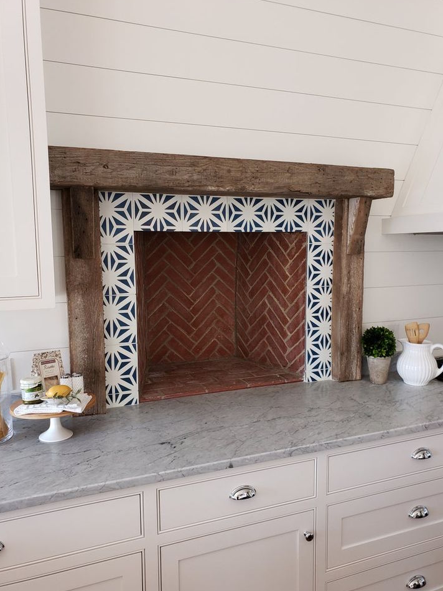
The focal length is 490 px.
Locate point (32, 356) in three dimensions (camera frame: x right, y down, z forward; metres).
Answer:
(-0.64, 0.20, 1.67)

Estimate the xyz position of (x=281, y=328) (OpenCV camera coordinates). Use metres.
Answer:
(0.27, 0.14, 2.18)

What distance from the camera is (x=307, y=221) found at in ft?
6.53

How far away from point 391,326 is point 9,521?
167 cm

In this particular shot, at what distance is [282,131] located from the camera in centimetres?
185

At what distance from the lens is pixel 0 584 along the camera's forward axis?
3.93 feet

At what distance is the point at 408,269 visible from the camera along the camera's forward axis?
2.22m

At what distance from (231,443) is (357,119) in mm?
1338

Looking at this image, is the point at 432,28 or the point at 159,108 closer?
the point at 159,108

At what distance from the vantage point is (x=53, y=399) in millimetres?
1468

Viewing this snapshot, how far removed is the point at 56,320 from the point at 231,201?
0.76m

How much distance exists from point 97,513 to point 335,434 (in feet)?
2.41

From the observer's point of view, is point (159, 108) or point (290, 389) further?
point (290, 389)

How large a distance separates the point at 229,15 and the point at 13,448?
1558mm

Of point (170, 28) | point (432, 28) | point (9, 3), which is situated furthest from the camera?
point (432, 28)

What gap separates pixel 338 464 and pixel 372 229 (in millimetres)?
1034

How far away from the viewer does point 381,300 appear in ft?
7.11

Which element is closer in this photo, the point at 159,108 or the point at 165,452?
the point at 165,452

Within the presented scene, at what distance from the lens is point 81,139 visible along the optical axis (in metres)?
1.60

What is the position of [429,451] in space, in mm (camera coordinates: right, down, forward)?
(710, 534, 1679)

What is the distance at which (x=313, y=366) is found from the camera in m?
2.07

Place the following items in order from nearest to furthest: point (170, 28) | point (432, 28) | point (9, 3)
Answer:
1. point (9, 3)
2. point (170, 28)
3. point (432, 28)

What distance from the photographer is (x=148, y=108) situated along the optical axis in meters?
1.66
